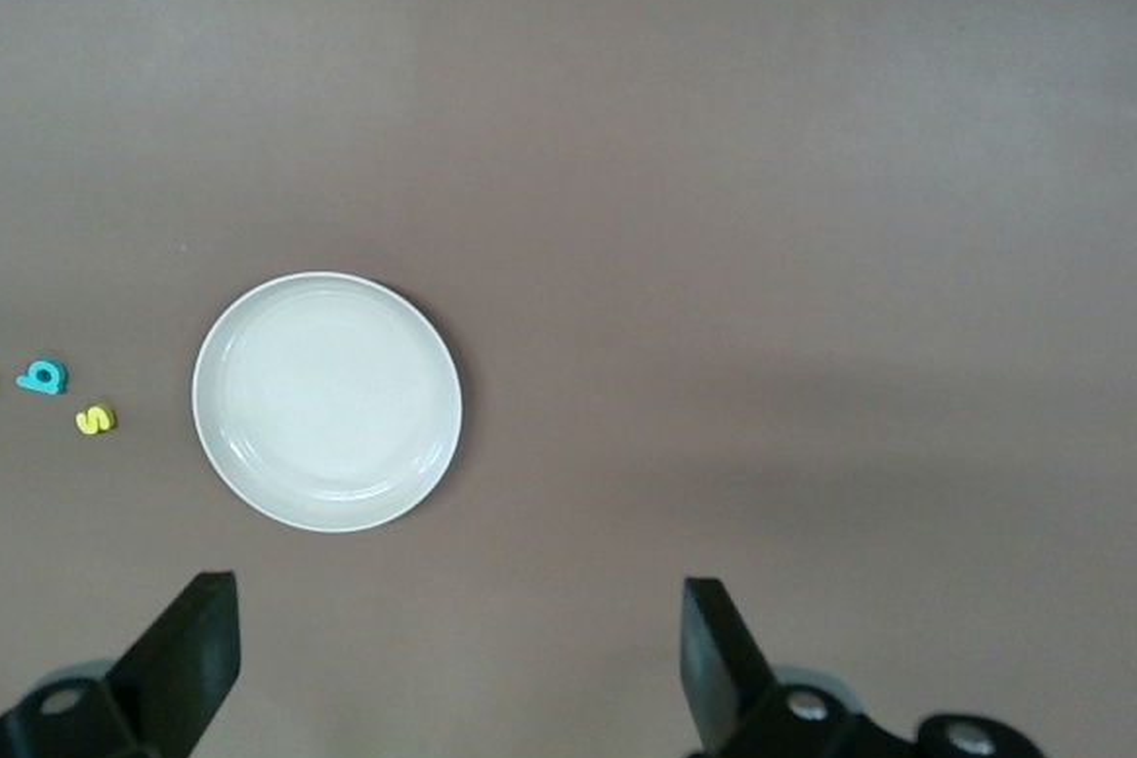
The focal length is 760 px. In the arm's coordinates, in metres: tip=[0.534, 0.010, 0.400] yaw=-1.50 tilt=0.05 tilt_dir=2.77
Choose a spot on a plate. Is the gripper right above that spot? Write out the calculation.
Plate: at (327, 405)
Going straight down, the gripper lands at: (508, 311)
Error right in the image ≈ -0.139 m
Error up in the image ≈ -0.071 m
Image right, in the arm's axes = (cos(yaw), sin(yaw)) = (cos(-1.50), sin(-1.50)) = (0.071, -0.997)
Image up, in the arm's axes = (-sin(yaw), cos(yaw)) = (0.997, 0.071)
Move = error right × image right + error up × image up = -0.139 × (0.071, -0.997) + (-0.071) × (0.997, 0.071) = (-0.081, 0.134) m
Target = tip + move = (0.534, 0.010) + (-0.081, 0.134) = (0.453, 0.144) m
Length of the move = √((-0.081)² + 0.134²) = 0.157 m
Lined up (within 0.02 m)? 0.157 ≥ 0.02, so no
